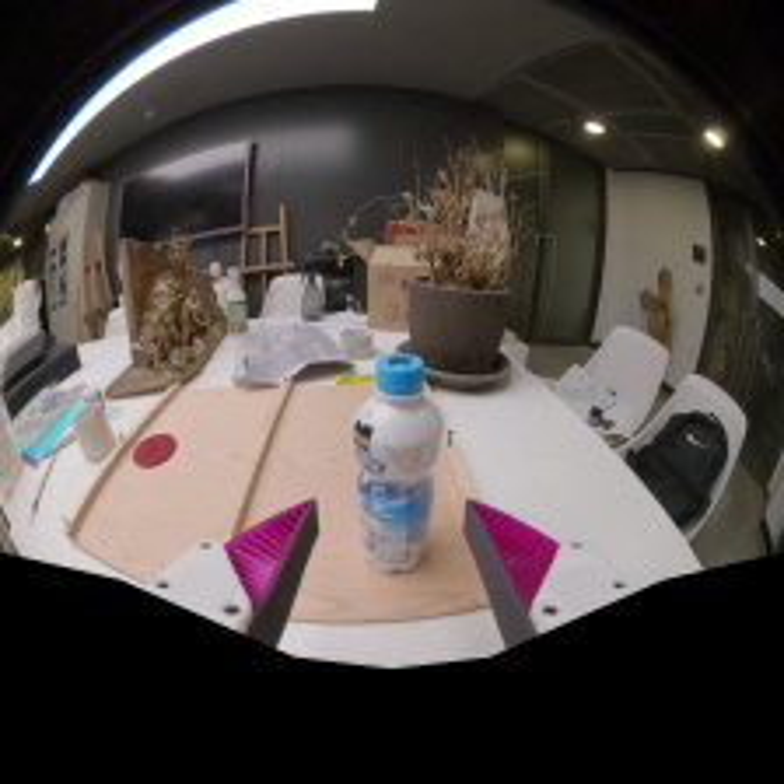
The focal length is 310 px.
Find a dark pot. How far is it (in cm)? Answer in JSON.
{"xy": [456, 330], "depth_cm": 58.0}
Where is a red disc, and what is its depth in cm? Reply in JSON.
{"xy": [152, 449], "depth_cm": 37.7}
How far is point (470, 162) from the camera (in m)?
2.180
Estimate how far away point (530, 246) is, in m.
2.838
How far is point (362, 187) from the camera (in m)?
2.159
